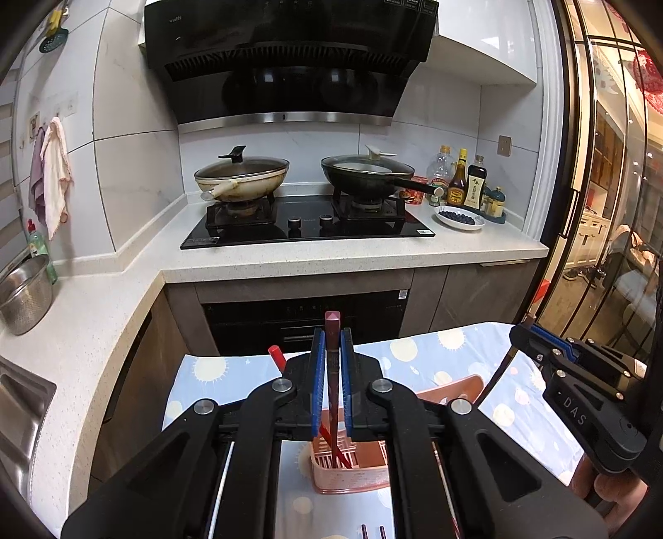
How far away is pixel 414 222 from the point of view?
32.27 inches

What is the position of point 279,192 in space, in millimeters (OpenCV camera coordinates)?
(-229, -331, 1052)

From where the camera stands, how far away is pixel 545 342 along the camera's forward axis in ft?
0.426

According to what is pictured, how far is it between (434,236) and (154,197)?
94.7cm

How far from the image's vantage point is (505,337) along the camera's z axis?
1.503 ft

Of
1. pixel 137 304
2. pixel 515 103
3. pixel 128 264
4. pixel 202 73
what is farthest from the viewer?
pixel 515 103

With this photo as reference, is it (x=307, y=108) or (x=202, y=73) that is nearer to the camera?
(x=202, y=73)

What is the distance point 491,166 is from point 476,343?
1.000 meters

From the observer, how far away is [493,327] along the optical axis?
48.0 cm

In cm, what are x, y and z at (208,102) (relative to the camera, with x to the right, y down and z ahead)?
(-46.4, -62.5, 72.5)

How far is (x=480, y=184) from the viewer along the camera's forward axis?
0.878 metres

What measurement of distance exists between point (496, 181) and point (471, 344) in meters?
0.952

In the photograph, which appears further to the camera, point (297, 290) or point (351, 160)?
point (351, 160)

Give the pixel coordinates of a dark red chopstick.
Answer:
[332,332]

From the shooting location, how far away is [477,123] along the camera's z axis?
102.1 cm

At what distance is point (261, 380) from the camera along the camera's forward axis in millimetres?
366

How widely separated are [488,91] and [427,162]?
0.553 metres

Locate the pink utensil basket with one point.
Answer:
(352, 481)

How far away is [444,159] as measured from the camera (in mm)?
1029
